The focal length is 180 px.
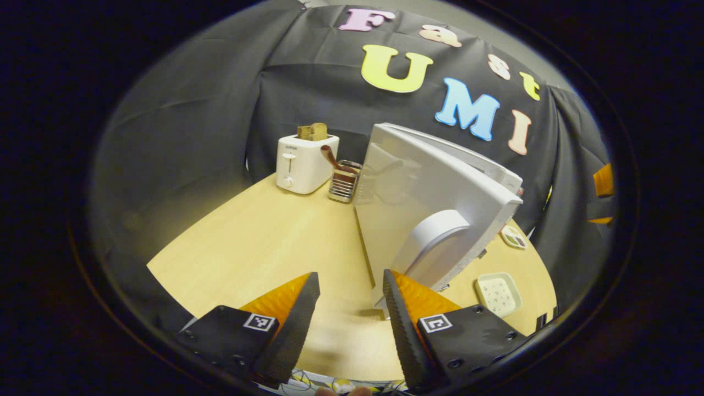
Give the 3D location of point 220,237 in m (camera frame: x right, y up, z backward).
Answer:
(-0.269, -0.084, -0.279)

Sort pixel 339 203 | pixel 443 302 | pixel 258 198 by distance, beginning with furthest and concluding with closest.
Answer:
pixel 339 203 → pixel 258 198 → pixel 443 302

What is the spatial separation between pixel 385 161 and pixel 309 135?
30.7cm

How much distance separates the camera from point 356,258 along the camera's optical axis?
1.085 ft

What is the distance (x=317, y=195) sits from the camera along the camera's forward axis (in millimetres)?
513

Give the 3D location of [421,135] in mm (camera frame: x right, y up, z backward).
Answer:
(170, 183, -379)

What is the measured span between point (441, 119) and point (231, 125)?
39.51 inches

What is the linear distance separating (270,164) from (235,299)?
2.762 feet

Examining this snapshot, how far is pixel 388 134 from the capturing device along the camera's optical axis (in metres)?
0.288

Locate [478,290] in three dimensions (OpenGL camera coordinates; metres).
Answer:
(0.288, -0.232, -0.270)

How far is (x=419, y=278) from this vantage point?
14.5cm

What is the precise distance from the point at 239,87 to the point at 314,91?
1.223 ft

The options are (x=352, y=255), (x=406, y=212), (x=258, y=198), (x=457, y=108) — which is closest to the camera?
(x=406, y=212)

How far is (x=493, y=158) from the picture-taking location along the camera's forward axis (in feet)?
2.472

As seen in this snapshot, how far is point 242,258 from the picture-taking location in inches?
10.08

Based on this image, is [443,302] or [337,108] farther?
[337,108]

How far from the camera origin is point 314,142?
439mm

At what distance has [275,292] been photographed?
9.8cm

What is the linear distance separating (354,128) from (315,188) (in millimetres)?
444

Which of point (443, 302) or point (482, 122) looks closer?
point (443, 302)

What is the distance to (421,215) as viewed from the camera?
0.172 m

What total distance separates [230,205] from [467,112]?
110.9cm

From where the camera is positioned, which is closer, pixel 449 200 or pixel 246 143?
pixel 449 200
